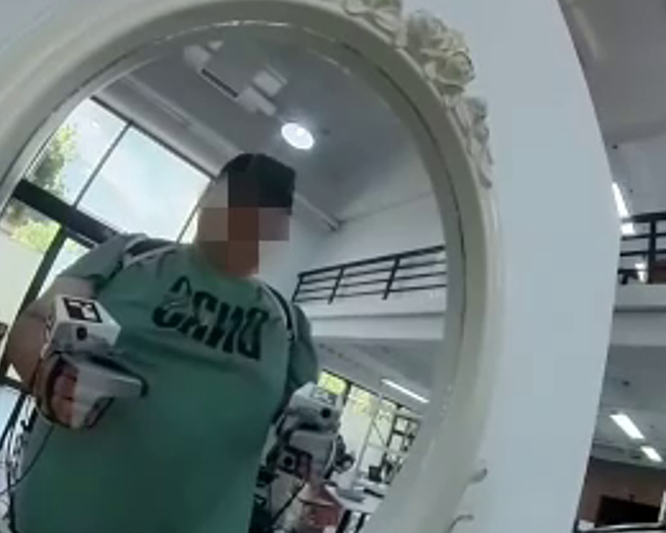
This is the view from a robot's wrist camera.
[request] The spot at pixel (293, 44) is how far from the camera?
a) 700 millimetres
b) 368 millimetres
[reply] b)
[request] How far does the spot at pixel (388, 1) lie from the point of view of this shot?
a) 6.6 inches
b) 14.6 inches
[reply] b)
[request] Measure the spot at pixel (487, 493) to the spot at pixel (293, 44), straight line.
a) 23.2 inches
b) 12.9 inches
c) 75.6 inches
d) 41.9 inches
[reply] a)
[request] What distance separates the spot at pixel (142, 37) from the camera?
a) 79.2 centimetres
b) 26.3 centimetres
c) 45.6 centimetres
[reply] b)
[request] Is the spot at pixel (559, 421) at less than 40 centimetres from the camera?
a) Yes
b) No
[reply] b)
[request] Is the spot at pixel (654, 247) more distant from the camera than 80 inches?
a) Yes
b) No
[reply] a)
